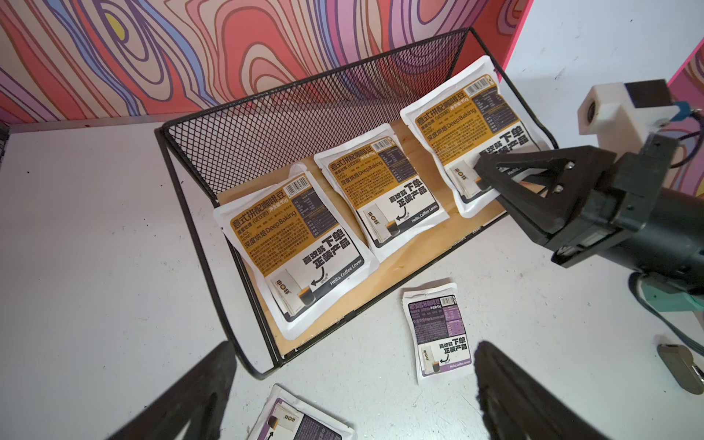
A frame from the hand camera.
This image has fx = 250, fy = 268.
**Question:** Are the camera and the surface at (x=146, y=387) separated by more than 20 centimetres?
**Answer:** Yes.

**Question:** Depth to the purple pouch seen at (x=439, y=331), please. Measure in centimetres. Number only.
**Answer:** 37.0

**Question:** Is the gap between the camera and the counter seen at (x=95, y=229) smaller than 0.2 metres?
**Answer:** No.

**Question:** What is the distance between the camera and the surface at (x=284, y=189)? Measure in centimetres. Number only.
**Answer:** 21.9

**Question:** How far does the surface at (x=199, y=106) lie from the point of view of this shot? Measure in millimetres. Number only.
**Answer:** 468

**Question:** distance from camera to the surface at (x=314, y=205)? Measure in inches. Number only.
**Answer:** 8.7

